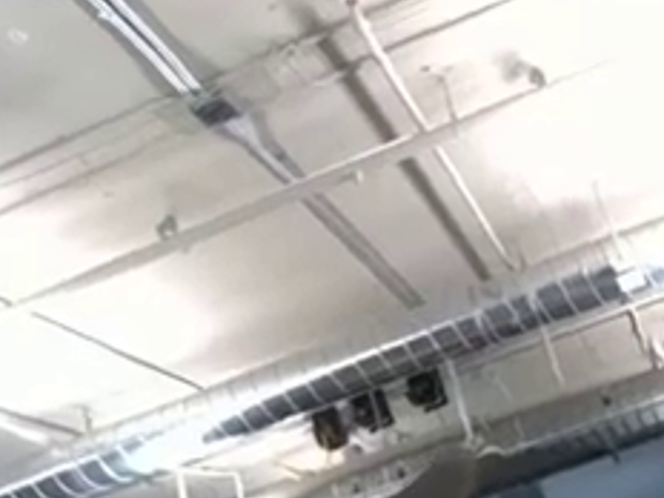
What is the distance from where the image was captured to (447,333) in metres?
4.138

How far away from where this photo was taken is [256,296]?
3885 mm

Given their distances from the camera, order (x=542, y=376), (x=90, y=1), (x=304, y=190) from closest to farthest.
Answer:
(x=90, y=1), (x=304, y=190), (x=542, y=376)

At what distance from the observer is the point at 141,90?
283.2 cm

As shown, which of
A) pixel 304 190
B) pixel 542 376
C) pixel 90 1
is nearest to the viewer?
pixel 90 1

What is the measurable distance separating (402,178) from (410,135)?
24.8cm

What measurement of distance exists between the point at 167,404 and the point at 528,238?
72.46 inches

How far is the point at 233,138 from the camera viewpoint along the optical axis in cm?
306.0

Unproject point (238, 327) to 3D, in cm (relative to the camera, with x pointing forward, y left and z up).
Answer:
(407.2, 37.4, -34.0)

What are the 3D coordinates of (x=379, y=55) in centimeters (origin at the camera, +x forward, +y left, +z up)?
(283.5, -15.1, 56.5)

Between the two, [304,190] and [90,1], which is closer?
[90,1]

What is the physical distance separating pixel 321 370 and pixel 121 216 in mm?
1290

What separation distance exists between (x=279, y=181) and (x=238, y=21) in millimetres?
747

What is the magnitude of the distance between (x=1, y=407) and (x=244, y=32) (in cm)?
226.9

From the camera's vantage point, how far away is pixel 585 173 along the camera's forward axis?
3577 mm

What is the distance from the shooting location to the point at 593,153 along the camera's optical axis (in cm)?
348.1

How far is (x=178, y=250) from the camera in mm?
3540

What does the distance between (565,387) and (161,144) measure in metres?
2.886

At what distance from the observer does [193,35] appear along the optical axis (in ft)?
8.849

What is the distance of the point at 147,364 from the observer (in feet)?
13.690

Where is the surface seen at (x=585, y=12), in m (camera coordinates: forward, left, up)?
(2.847, -0.782, 0.730)
